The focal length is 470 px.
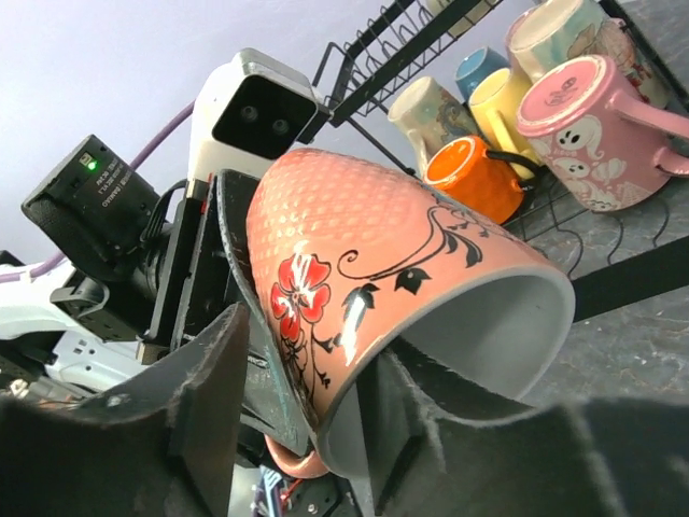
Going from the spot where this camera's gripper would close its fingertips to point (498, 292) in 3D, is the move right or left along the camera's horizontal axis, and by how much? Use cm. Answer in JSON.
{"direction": "right", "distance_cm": 6.2}

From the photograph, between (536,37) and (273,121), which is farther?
(536,37)

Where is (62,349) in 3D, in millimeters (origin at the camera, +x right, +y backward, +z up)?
(-307, -480, -99)

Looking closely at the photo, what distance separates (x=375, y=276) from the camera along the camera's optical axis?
112mm

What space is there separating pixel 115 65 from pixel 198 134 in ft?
1.812

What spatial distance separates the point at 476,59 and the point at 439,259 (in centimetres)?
58.2

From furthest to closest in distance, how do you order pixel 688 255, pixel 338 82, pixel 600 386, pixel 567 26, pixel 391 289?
pixel 338 82, pixel 567 26, pixel 600 386, pixel 688 255, pixel 391 289

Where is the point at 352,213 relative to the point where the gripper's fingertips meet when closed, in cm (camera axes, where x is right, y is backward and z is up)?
(1.7, 1.9, 3.0)

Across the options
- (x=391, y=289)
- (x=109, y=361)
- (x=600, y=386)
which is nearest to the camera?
(x=391, y=289)

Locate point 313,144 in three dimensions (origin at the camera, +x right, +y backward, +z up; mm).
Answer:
(-53, -780, 191)

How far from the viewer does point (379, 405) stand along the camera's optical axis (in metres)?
0.094

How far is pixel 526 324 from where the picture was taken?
0.146 metres

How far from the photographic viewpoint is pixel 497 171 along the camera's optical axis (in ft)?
1.736

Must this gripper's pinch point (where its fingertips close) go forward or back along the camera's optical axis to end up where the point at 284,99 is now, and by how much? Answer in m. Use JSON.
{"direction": "forward", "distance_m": 0.072}

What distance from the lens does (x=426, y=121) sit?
1.926 feet

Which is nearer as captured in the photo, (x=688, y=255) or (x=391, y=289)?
(x=391, y=289)

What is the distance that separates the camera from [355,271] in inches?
4.54

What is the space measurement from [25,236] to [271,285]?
2.499 ft

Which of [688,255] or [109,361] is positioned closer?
[688,255]

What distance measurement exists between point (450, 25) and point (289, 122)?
0.279 m

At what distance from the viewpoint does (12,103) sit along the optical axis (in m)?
0.637

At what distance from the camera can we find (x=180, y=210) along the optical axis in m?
0.217

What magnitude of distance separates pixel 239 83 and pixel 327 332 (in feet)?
0.473

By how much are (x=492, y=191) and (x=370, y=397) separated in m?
0.470

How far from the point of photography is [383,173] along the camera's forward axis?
14.6 centimetres

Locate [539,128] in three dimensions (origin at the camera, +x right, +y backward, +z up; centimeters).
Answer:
(16.4, -40.7, 11.0)

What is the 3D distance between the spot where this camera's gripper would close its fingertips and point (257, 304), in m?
0.030
